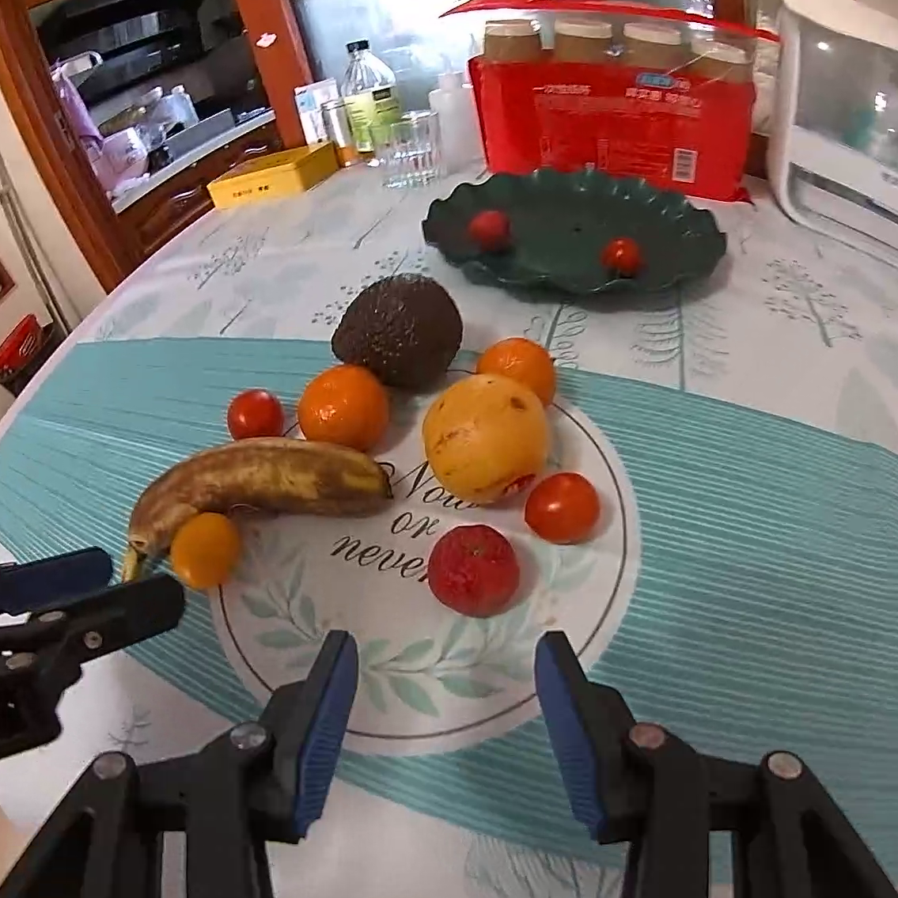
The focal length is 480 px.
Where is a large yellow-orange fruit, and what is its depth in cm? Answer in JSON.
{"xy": [485, 431], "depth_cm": 17.7}
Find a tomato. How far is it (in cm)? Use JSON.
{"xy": [564, 509], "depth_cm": 18.4}
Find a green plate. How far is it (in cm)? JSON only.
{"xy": [564, 217], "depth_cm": 34.9}
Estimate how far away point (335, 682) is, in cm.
9.5
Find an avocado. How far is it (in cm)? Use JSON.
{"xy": [402, 327], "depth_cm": 22.2}
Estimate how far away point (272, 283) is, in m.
0.370
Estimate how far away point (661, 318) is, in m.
0.270
